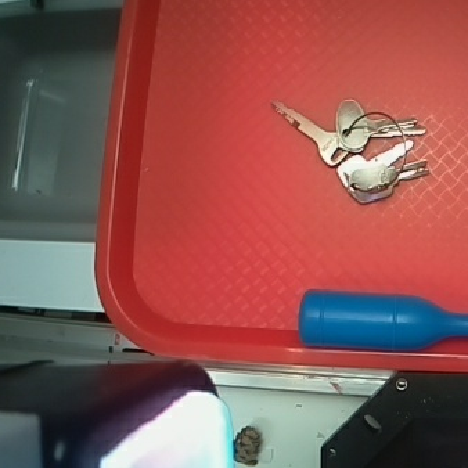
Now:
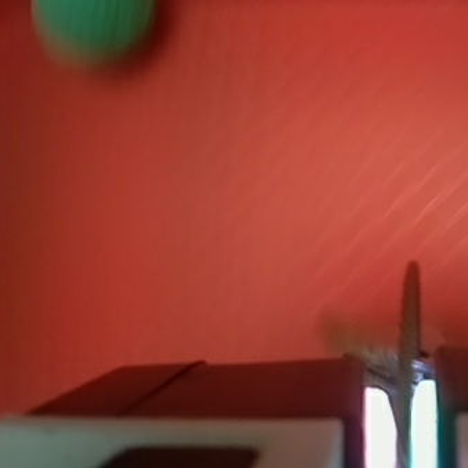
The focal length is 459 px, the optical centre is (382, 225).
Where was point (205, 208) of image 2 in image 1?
[327, 39]
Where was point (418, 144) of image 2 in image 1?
[443, 5]
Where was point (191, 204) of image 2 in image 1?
[319, 38]
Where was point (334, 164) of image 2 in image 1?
[399, 15]
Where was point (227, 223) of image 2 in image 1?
[341, 47]
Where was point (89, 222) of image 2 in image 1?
[256, 50]
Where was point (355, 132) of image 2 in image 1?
out of view
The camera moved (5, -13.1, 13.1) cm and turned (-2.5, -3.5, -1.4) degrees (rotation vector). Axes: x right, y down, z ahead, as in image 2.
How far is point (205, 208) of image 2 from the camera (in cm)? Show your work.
Same point in image 1: (327, 39)
Lens distortion: small
With the camera's turn undone = (327, 39) rotated by (2.5, 3.5, 1.4) degrees = (359, 15)
Disparity in y = 15 − 208 = -193 px
Pixels from centre = 15 − 225 = -210 px
Depth = (focal length × move down − pixels from centre × move ahead) / disparity = (459 × (-13.1) − (-210) × 13.1) / (-193) = (-6012.9 − (-2751)) / (-193) = -3261.9 / (-193) = 16.9 cm
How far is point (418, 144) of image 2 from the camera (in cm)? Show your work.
Same point in image 1: (443, 5)
Lens distortion: small
With the camera's turn undone = (443, 5) rotated by (2.5, 3.5, 1.4) degrees = (479, -21)
Disparity in y = -21 − 144 = -165 px
Pixels from centre = -21 − 225 = -246 px
Depth = (focal length × move down − pixels from centre × move ahead) / disparity = (459 × (-13.1) − (-246) × 13.1) / (-165) = (-6012.9 − (-3222.6)) / (-165) = -2790.3 / (-165) = 16.9 cm
